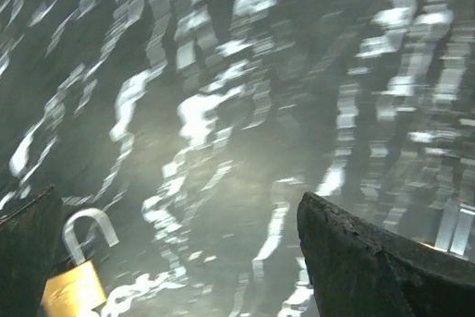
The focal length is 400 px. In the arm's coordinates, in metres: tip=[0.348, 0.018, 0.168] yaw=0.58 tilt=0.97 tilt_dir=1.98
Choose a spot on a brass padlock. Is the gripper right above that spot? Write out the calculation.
Brass padlock: pixel (74, 293)
Where the gripper would land: (131, 187)
Offset right in the picture ≈ -0.039 m
Offset up in the picture ≈ -0.071 m
Picture right, in the arm's axes = (cos(yaw), sin(yaw)) = (cos(0.58), sin(0.58)) = (0.836, 0.548)
Picture up, in the arm's axes = (-sin(yaw), cos(yaw)) = (-0.548, 0.836)
Move = offset right · picture right + offset up · picture up = -0.039 · (0.836, 0.548) + (-0.071) · (-0.548, 0.836) = (0.006, -0.081) m
New position = tip + move = (0.348, 0.018) + (0.006, -0.081) = (0.354, -0.063) m
Distance to move = √(0.006² + (-0.081)²) = 0.081 m
Lined up (within 0.02 m)? 0.081 ≥ 0.02, so no
